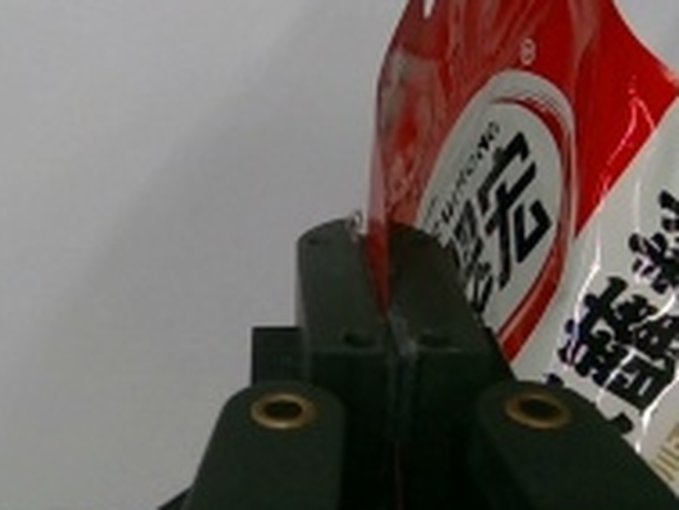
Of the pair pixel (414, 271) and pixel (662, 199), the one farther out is pixel (662, 199).
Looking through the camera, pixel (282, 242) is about 256 millimetres away.
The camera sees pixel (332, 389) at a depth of 81 millimetres.
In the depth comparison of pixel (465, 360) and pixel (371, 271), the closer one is pixel (465, 360).
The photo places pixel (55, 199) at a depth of 277 millimetres.
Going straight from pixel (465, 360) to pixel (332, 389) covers 14 millimetres.
